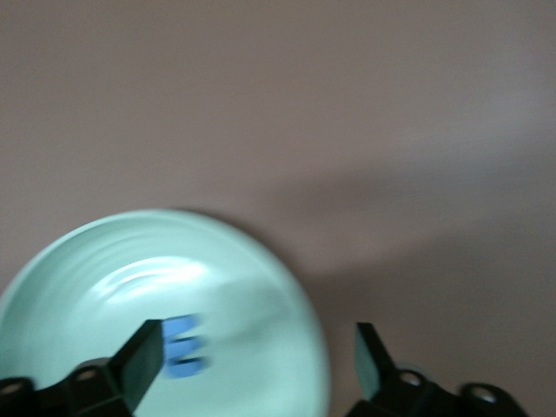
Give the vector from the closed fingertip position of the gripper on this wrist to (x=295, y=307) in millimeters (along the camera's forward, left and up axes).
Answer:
(32, -19, 7)

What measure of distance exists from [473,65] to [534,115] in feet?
0.168

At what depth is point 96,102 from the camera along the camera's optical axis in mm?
224

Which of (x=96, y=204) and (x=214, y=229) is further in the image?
(x=96, y=204)

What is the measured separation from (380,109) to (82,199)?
20.6cm

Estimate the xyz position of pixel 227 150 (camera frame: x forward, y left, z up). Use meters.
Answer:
(0.221, 0.035, 0.040)

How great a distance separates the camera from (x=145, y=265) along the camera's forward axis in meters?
0.213

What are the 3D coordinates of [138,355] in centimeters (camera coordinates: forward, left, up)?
(12.7, 5.4, -5.5)

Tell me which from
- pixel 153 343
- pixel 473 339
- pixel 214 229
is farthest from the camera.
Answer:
pixel 473 339

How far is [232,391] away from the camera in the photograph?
0.692ft

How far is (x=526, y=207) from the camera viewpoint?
0.217m

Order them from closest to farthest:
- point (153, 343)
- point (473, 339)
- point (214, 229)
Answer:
point (153, 343) < point (214, 229) < point (473, 339)

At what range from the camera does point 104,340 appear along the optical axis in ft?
0.701

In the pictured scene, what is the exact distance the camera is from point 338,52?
0.222 m

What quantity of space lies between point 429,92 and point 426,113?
1.4cm

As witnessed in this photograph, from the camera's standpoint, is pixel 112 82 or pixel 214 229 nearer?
pixel 214 229

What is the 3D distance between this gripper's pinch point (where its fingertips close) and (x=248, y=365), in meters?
0.058

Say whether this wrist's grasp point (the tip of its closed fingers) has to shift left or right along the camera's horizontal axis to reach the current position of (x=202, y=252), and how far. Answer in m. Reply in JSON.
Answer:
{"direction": "left", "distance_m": 0.038}

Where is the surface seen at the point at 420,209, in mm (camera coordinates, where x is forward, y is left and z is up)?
(218, -91, 2)

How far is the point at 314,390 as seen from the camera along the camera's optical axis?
0.194 metres

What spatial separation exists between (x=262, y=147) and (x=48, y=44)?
0.531ft

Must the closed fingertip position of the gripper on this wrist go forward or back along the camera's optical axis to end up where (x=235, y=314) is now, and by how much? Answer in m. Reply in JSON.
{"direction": "forward", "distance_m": 0.047}

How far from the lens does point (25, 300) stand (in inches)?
7.91

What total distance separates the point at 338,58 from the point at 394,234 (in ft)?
0.398

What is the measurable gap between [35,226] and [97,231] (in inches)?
2.34

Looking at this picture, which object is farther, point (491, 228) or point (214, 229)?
point (491, 228)

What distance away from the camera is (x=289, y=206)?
0.721 ft
